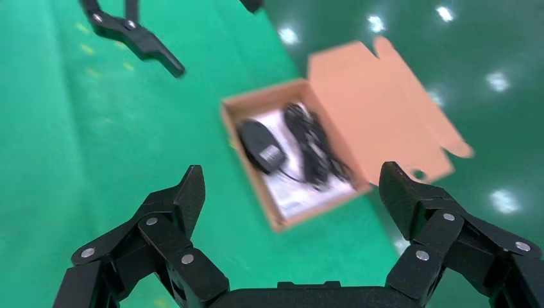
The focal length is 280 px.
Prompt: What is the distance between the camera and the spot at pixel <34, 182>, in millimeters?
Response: Around 429 millimeters

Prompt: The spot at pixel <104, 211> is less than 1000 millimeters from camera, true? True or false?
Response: True

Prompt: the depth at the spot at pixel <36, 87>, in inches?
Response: Around 19.2 inches

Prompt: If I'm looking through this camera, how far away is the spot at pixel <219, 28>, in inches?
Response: Around 26.3 inches

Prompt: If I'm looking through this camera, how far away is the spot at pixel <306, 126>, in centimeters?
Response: Around 57.7 centimeters

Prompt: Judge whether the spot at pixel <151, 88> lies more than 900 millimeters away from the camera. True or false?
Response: False

